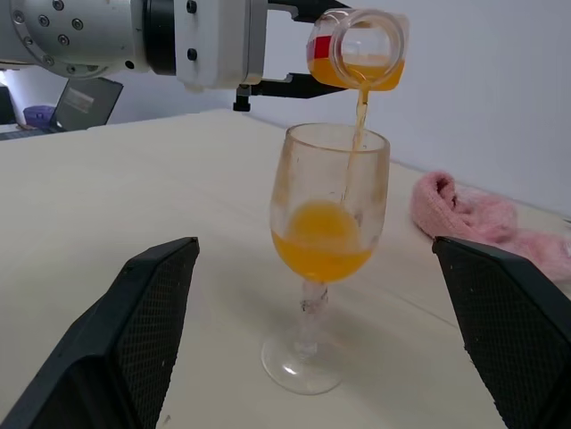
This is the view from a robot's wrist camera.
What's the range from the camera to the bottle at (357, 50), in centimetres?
Maybe 19.0 cm.

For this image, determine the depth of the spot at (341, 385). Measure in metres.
0.249 m, roughly.

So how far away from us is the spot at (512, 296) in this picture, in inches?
It's 2.7 in away.

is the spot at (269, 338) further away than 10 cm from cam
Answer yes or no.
Yes

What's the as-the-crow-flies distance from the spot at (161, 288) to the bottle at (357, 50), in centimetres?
Around 17.1 cm.

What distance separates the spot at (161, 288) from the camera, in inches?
It's about 2.9 in away.

